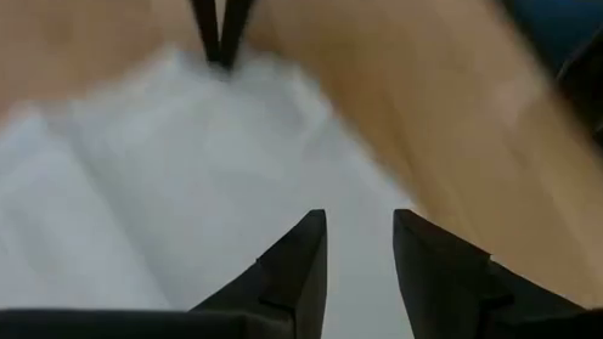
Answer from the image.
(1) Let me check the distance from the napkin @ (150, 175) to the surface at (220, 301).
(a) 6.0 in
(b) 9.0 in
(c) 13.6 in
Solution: a
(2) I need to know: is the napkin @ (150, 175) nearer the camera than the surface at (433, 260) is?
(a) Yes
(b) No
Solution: b
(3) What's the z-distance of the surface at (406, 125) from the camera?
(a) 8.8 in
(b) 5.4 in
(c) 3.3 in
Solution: a
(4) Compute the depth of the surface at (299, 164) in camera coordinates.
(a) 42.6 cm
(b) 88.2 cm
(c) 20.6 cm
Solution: c
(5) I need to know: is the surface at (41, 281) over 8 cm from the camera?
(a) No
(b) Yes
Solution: b
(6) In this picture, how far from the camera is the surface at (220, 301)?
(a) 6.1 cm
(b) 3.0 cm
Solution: a
